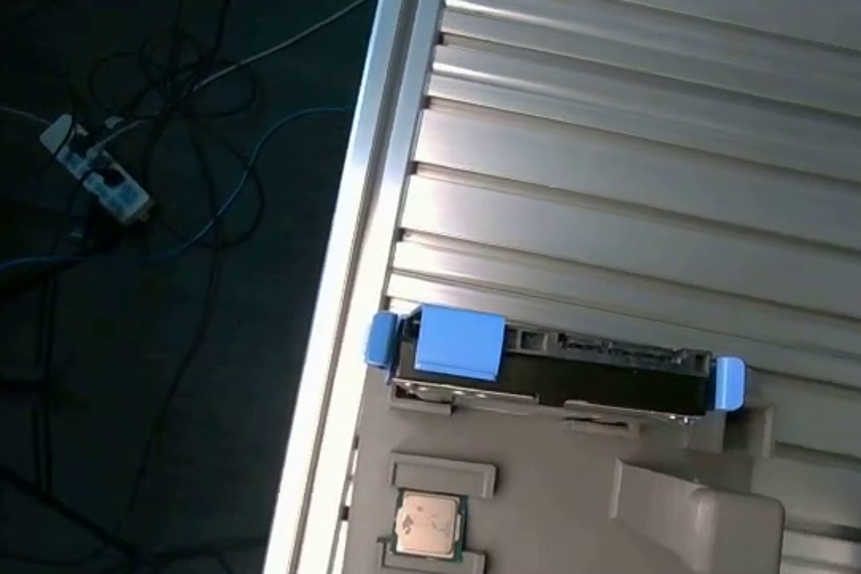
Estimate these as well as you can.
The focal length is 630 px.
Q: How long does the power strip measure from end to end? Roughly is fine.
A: 24 cm
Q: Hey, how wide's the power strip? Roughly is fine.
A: 7 cm
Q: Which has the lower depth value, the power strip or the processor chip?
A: The processor chip
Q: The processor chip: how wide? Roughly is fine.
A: 4 cm
